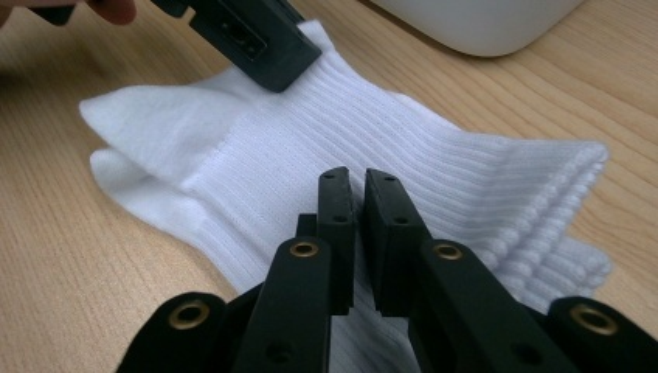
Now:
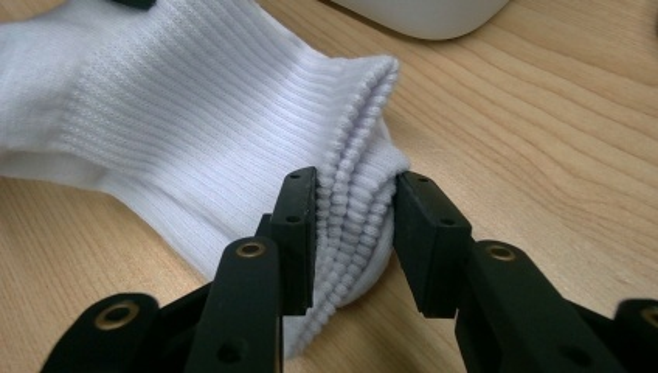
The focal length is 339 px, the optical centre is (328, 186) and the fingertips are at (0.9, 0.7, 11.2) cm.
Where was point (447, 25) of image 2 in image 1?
[491, 43]
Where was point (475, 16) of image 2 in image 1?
[519, 38]
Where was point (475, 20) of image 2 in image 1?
[517, 43]
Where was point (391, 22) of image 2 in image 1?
[436, 33]
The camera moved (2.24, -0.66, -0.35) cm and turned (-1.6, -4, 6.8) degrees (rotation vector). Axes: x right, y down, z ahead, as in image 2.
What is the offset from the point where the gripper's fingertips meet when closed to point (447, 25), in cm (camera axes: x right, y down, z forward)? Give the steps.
Match in image 1: (491, 43)
Lens distortion: small
Without the rotation = (491, 43) rotated by (1.6, 4, -6.8) degrees = (504, 6)
Disparity in x = 504 - 447 = 57 px
Pixels from centre = 504 - 328 = 176 px
Depth = (focal length * move right - pixels from centre * move ahead) / disparity = (339 * 2.24 - 176 * (-0.35)) / 57 = (759.36 - (-61.6)) / 57 = 820.96 / 57 = 14.4 cm
Right of the camera = (x - centre x) * depth / focal length = (447 - 328) * 14.4 / 339 = 5.1 cm
Down from the camera = (y - centre y) * depth / focal length = (25 - 186) * 14.4 / 339 = -6.8 cm
From the fingertips = (right, down, depth) - fingertips = (5.1, -6.8, 14.4) - (0.9, 0.7, 11.2) = (4.2, -7.5, 3.2) cm
Between the fingers? no
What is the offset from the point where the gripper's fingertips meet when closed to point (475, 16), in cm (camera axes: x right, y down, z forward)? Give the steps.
Match in image 1: (519, 38)
Lens distortion: small
Without the rotation = (519, 38) rotated by (1.6, 4, -6.8) degrees = (534, -4)
Disparity in x = 534 - 475 = 59 px
Pixels from centre = 534 - 328 = 206 px
Depth = (focal length * move right - pixels from centre * move ahead) / disparity = (339 * 2.24 - 206 * (-0.35)) / 59 = (759.36 - (-72.1)) / 59 = 831.46 / 59 = 14.1 cm
Right of the camera = (x - centre x) * depth / focal length = (475 - 328) * 14.1 / 339 = 6.1 cm
Down from the camera = (y - centre y) * depth / focal length = (16 - 186) * 14.1 / 339 = -7.1 cm
From the fingertips = (right, down, depth) - fingertips = (6.1, -7.1, 14.1) - (0.9, 0.7, 11.2) = (5.2, -7.8, 2.9) cm
Between the fingers? no
